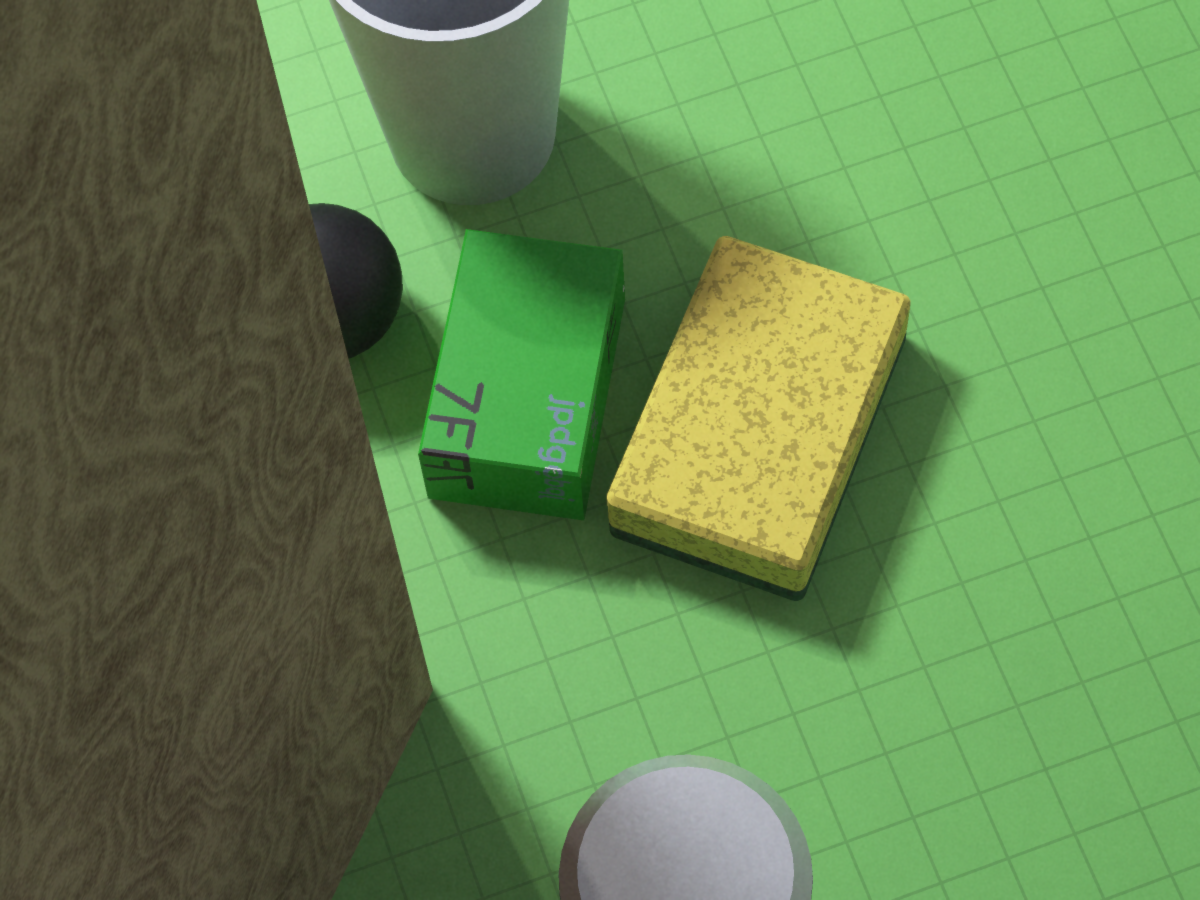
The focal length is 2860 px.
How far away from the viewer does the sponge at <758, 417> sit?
approximately 756 millimetres
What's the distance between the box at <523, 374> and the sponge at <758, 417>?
approximately 63 millimetres
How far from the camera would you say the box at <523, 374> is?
approximately 757 millimetres
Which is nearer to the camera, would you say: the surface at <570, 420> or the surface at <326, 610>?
the surface at <326, 610>
